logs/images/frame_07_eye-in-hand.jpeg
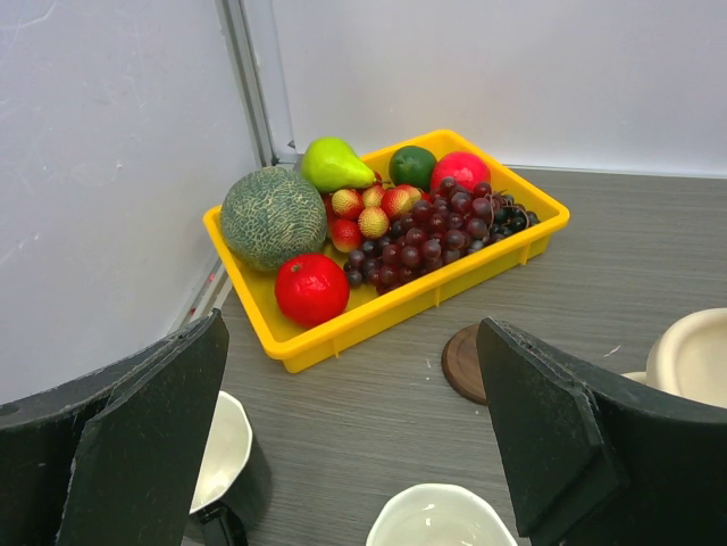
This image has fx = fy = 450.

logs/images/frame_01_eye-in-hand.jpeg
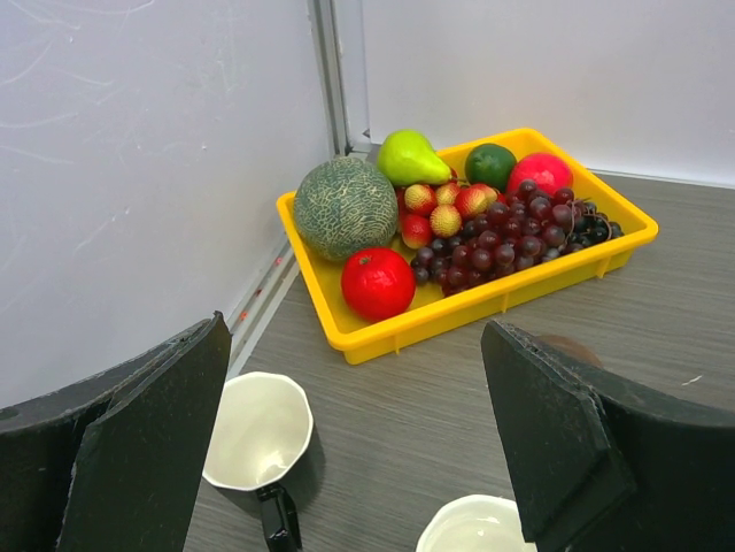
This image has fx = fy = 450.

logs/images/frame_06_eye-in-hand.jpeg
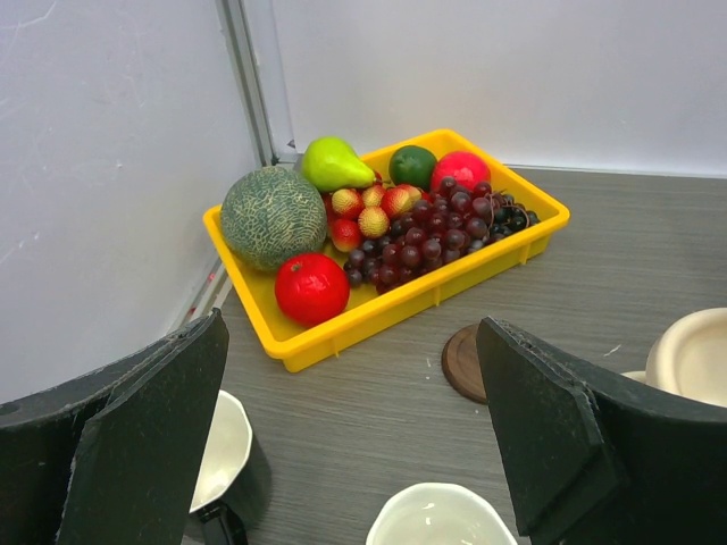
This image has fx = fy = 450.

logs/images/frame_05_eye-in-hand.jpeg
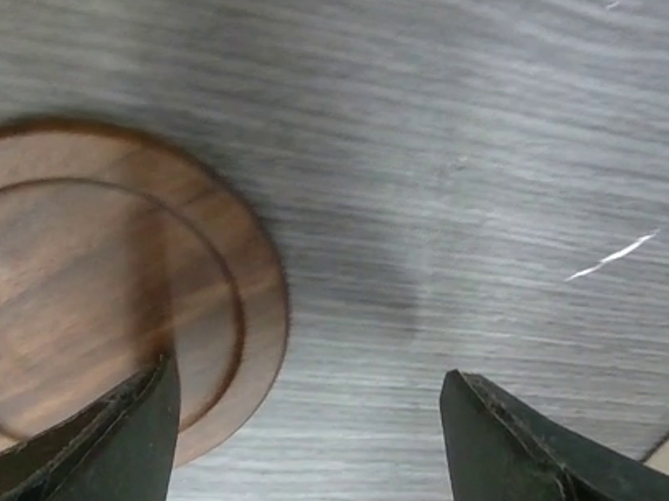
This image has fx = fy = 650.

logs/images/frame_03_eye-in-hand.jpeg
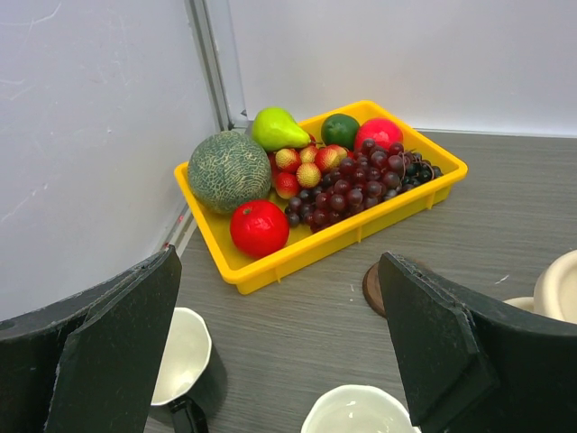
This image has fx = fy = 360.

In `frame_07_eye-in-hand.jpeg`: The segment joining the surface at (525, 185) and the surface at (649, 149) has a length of 25.9 centimeters.
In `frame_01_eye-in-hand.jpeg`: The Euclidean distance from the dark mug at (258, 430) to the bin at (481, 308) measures 24.3 centimeters.
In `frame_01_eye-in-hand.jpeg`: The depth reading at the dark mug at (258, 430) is 36.5 centimeters.
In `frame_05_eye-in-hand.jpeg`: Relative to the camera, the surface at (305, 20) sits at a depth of 13.2 centimeters.
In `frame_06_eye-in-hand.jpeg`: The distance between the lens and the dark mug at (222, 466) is 33.5 centimeters.
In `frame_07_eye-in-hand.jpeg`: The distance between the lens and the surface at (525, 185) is 54.3 centimeters.
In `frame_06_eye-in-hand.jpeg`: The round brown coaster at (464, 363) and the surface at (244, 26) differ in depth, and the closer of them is the round brown coaster at (464, 363).
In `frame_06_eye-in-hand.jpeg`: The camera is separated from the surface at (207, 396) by 12.8 centimeters.
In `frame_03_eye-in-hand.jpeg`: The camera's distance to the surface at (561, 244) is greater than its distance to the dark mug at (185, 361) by 11.5 centimeters.
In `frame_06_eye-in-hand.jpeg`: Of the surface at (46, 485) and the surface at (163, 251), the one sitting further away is the surface at (163, 251).
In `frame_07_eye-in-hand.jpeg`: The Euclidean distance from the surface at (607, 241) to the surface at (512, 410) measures 51.6 centimeters.
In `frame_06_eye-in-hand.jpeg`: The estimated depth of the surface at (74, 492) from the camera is 6.8 centimeters.
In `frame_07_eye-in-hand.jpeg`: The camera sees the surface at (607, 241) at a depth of 55.4 centimeters.
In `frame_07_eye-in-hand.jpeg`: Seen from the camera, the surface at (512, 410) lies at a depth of 11.7 centimeters.
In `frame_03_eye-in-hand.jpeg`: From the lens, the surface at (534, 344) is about 5.9 centimeters away.
